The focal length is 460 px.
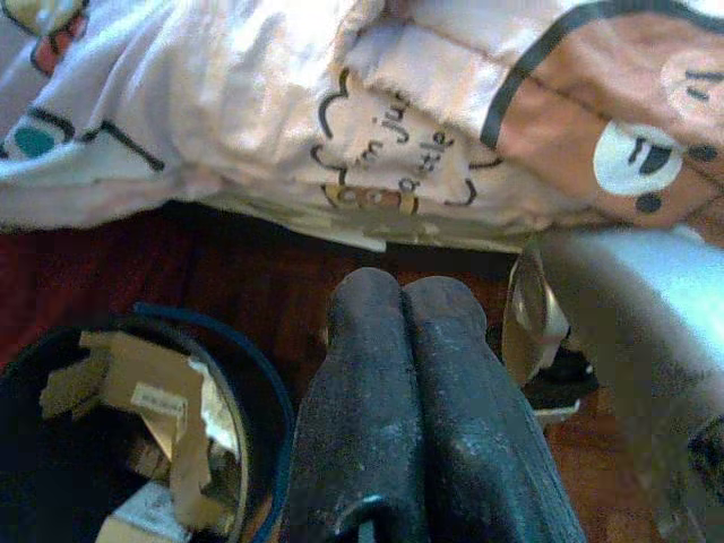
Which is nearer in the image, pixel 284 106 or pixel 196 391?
pixel 284 106

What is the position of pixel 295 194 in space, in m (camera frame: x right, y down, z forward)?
(-0.052, -0.065, 0.370)

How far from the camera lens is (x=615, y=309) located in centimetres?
21.7

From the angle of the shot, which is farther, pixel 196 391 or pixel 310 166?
pixel 196 391

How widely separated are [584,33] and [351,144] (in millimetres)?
150

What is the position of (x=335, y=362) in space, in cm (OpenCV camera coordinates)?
(-0.4, 1.3, 6.7)

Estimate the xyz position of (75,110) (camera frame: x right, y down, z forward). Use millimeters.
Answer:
(-206, -119, 330)

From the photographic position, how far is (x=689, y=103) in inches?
9.36

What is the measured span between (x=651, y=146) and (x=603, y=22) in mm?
71

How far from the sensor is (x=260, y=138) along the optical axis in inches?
12.73

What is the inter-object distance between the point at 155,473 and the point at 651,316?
0.594 m

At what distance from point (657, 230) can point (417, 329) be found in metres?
0.262

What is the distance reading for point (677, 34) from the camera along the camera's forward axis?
0.785ft

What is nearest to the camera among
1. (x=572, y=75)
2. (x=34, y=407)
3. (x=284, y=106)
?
(x=572, y=75)

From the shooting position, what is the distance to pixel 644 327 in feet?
0.647

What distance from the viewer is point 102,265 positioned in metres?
0.580

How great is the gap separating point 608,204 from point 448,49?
13.2cm

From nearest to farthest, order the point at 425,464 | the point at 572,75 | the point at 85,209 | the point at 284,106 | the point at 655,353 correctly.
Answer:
the point at 425,464 < the point at 655,353 < the point at 572,75 < the point at 284,106 < the point at 85,209

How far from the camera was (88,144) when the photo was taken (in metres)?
0.338

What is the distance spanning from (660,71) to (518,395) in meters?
0.257

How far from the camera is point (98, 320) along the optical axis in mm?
460

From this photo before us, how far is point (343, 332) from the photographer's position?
73mm

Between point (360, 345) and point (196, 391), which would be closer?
point (360, 345)
